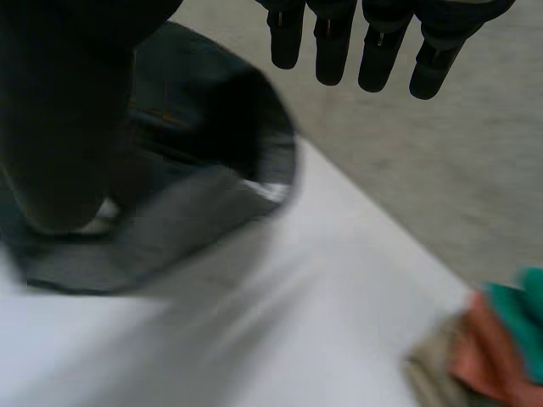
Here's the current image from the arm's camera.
depth at point [293, 268] = 381 mm
depth reading for point [510, 100] = 580 mm
sensor-to-point [338, 156] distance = 758 mm
depth to point [82, 349] = 205 mm
Euclidean point [82, 349]–point [337, 269] = 304 mm
